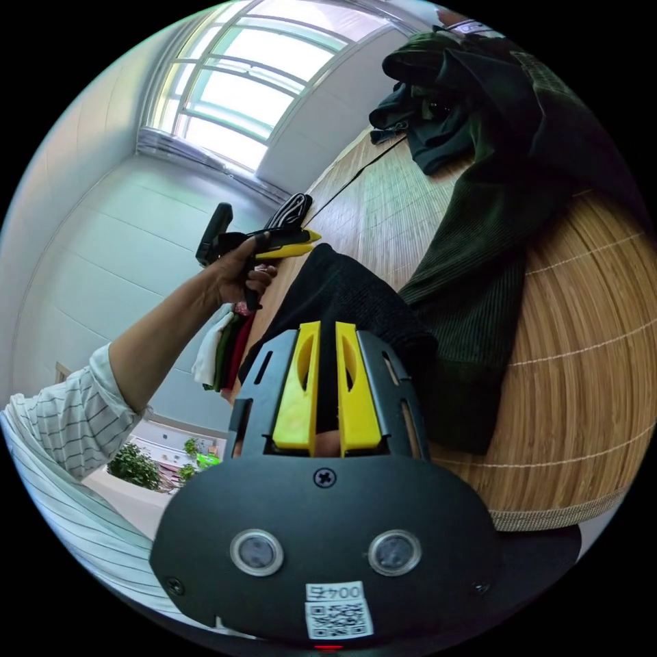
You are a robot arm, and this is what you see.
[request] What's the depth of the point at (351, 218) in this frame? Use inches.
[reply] 19.5 in
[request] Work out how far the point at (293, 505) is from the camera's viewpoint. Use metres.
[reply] 0.040 m
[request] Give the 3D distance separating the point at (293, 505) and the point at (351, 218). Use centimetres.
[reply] 60.0 cm
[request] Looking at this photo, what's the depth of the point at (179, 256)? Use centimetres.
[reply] 184.9 cm
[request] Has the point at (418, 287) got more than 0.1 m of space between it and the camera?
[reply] Yes
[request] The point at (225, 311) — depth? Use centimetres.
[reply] 110.7 cm
